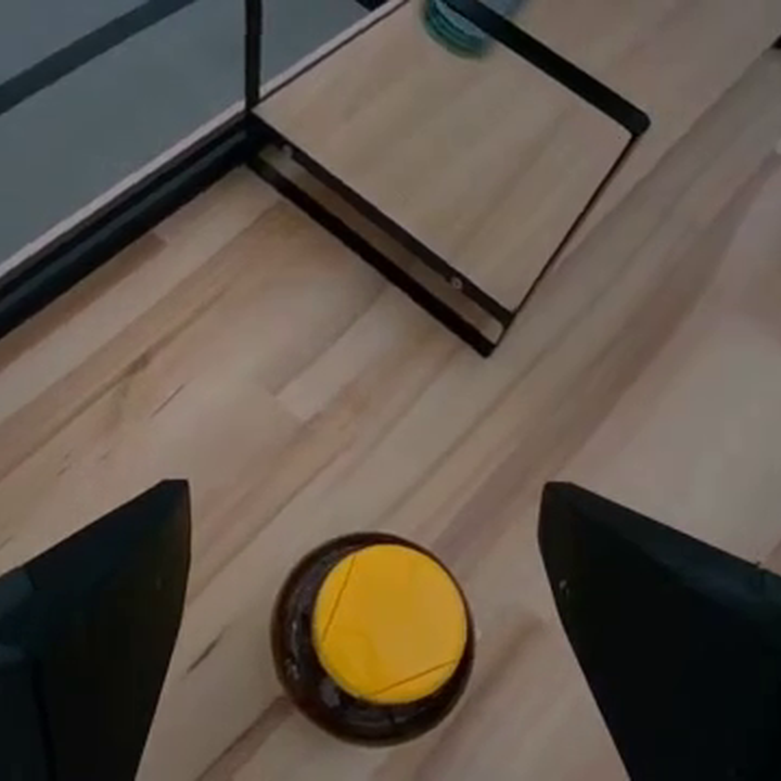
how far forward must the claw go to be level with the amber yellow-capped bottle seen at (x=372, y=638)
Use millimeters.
77 mm.
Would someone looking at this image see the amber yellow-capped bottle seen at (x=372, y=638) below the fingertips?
Yes.
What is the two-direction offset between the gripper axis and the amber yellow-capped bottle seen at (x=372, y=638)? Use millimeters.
7 mm to the right; 84 mm down.
